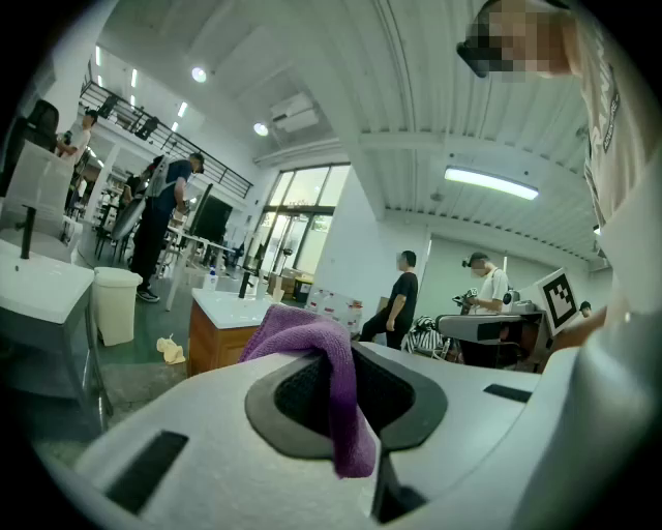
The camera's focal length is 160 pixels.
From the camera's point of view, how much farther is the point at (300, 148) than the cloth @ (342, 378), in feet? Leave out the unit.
15.0
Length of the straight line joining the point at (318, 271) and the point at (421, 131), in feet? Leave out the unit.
11.0
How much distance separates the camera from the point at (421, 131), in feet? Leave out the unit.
4.3
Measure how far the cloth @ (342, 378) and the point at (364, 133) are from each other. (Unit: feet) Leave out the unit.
7.7
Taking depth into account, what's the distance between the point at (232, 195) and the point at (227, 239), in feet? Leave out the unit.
6.1
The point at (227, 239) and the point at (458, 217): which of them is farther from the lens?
point at (227, 239)
